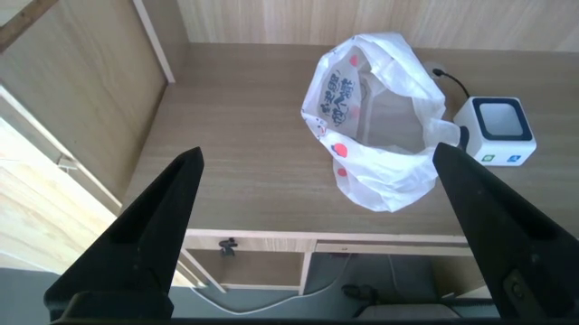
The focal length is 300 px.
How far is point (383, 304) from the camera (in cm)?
103.9
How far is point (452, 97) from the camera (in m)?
0.623
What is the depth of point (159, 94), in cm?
61.4
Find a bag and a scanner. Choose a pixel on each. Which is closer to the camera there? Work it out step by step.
Bag: at (380, 135), depth ≈ 55.2 cm
Scanner: at (497, 131), depth ≈ 49.7 cm
Comparison: 49.7 < 55.2
Closer: scanner
